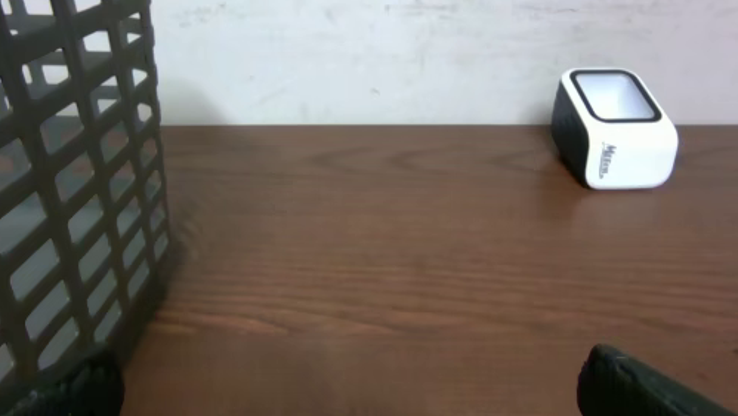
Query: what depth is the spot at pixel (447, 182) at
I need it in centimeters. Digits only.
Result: 50.0
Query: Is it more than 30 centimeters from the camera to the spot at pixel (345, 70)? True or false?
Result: True
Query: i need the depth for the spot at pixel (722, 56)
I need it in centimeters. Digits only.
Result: 59.7
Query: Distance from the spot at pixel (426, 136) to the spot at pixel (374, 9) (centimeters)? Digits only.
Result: 16.2
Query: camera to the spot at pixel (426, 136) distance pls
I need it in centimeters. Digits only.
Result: 59.7
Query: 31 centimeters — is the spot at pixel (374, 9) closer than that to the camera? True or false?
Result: False
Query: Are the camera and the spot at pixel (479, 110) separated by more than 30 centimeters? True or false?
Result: True
